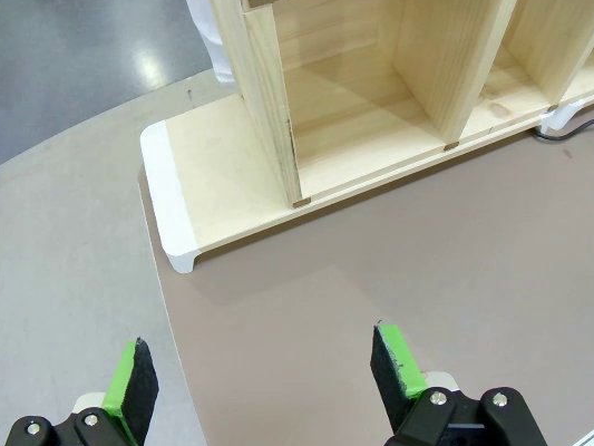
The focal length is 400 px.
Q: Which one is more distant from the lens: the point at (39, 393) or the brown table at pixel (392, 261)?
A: The point at (39, 393)
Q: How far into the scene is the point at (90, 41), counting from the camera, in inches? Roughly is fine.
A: 73 in
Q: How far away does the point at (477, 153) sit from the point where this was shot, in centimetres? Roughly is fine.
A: 51 cm
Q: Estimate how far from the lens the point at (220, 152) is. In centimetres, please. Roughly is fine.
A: 48 cm
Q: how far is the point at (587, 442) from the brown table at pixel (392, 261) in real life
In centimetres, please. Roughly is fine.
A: 36 cm
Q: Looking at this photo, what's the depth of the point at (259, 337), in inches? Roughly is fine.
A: 18 in
